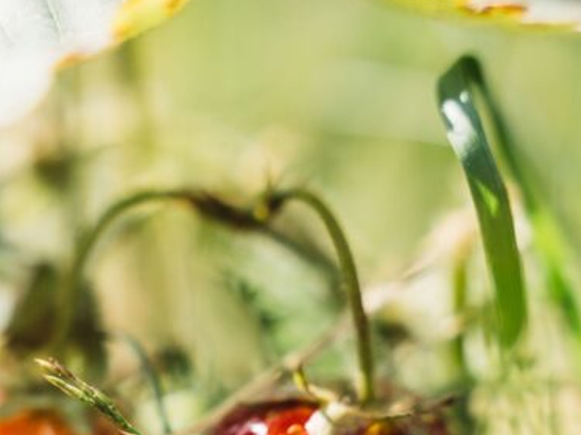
The 3D distance between the green foliage at column 485, row 195 and the hairy plant stem at column 234, row 222 comes to 2.7 centimetres.
Compared with the green foliage at column 485, row 195, the hairy plant stem at column 234, row 222 is farther from the lens by 2.2 centimetres.
From the look of it, the strawberry stem at column 346, row 278 is 12.1 centimetres from the camera.
The spot at pixel column 330, row 301 lies at roughly 16.1 centimetres from the camera.
The camera's distance to the spot at pixel column 257, row 300 comes out to 16.3 centimetres.
